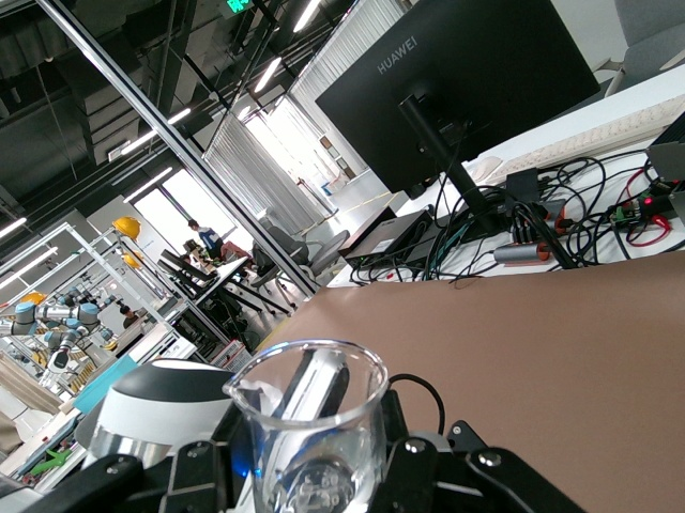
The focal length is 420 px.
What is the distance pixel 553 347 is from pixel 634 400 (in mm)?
119

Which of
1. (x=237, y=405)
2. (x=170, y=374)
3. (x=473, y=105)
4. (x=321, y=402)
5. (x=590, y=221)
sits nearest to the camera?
(x=237, y=405)

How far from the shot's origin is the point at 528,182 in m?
0.840

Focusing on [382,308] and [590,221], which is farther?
[382,308]

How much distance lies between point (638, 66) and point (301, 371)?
2052 millimetres

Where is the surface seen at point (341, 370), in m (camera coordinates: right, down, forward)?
(-0.001, 0.045, 0.165)

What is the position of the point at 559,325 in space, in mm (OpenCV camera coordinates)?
(270, 85, 520)

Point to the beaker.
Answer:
[311,429]

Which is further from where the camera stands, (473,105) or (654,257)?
(473,105)

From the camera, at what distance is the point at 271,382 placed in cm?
16.1

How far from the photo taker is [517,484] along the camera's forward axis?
0.317ft

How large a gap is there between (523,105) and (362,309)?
0.545 m

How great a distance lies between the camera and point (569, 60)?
27.26 inches

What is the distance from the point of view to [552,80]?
72.4 cm

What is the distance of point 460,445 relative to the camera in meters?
0.180

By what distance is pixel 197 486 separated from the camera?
0.095 m

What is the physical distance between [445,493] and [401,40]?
856 mm

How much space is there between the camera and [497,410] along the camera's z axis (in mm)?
478
